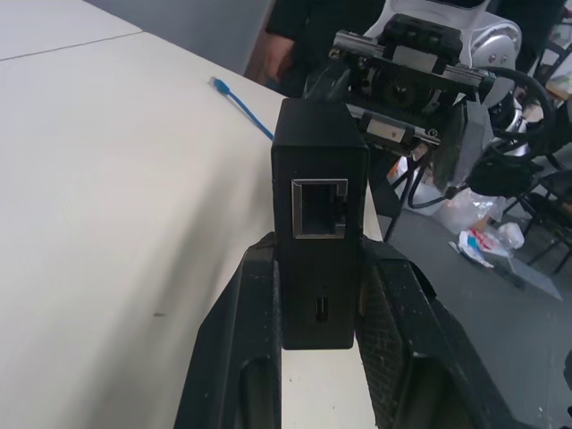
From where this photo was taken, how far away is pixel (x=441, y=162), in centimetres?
14.7 cm
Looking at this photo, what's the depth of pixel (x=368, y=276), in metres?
0.079 m
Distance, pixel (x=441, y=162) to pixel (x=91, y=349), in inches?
6.8 in
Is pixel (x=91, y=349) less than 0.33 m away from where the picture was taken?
yes
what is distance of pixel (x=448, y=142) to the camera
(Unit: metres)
0.145 m
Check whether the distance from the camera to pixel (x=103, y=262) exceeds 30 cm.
no
